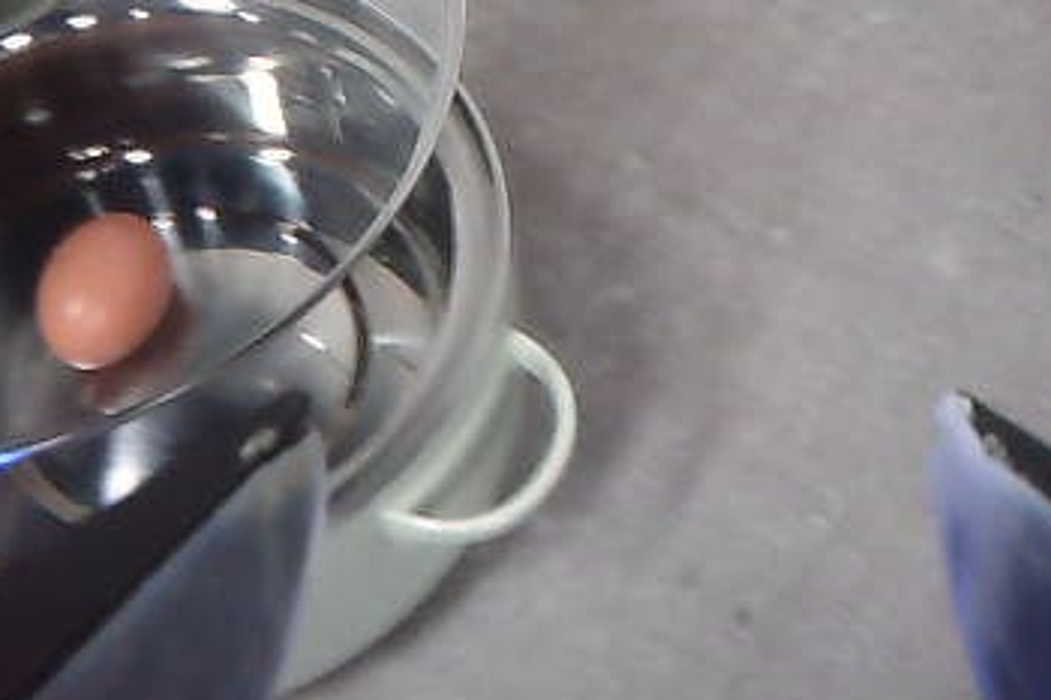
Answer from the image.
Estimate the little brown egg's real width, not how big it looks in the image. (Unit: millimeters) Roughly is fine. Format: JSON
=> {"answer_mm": 52}
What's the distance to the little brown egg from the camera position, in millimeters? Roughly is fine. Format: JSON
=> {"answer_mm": 462}
